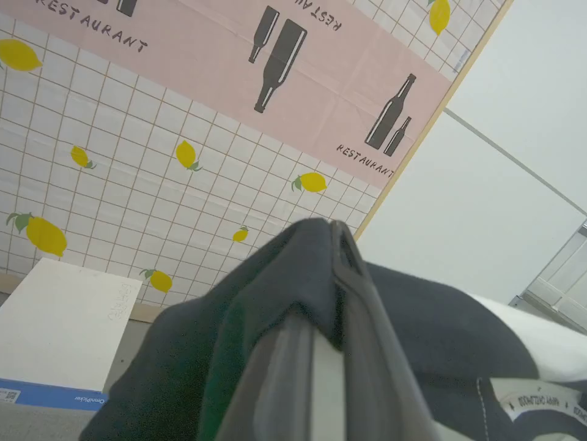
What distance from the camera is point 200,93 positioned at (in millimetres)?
621

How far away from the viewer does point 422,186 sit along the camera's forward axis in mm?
994

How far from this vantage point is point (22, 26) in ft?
1.71

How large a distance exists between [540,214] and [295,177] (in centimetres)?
109.3

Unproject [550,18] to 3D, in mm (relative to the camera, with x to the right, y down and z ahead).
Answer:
(715, -564, 735)

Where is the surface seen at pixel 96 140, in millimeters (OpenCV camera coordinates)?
(-408, -166, 638)

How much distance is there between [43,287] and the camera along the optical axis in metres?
0.66

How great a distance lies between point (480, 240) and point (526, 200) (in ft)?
0.76

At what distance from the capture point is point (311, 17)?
574mm

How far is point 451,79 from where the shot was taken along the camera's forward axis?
26.44 inches

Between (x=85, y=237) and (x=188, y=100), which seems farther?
(x=85, y=237)

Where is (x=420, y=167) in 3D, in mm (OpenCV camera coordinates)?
(417, -175, 952)

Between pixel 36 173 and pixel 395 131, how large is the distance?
809mm

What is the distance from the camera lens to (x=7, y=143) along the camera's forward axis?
61.6 centimetres

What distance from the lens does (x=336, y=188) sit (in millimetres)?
778

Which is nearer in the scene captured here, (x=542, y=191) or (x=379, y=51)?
(x=379, y=51)

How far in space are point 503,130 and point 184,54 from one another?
957 mm

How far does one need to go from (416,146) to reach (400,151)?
0.04m

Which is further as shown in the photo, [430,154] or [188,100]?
[430,154]

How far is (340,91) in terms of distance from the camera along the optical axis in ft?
2.15

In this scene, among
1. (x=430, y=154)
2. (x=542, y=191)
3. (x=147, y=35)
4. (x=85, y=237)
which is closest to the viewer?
(x=147, y=35)

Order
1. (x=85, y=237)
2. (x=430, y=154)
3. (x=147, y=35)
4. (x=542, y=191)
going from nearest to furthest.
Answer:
(x=147, y=35), (x=85, y=237), (x=430, y=154), (x=542, y=191)

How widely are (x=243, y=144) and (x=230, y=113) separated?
0.234 ft
